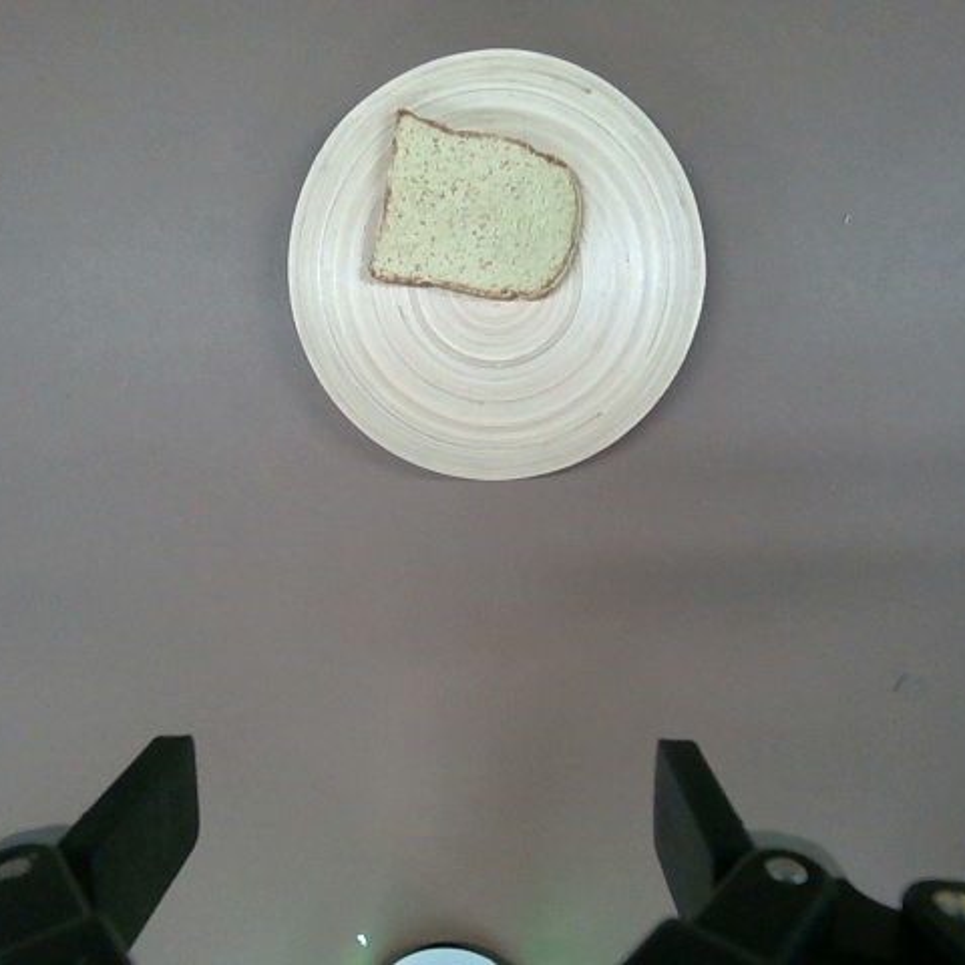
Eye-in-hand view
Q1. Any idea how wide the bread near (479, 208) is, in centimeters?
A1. 14.3 cm.

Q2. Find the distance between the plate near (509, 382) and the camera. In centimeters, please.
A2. 59.9 cm.

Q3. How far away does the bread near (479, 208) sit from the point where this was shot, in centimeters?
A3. 56.0 cm.

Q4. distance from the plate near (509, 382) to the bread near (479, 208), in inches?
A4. 5.1 in.

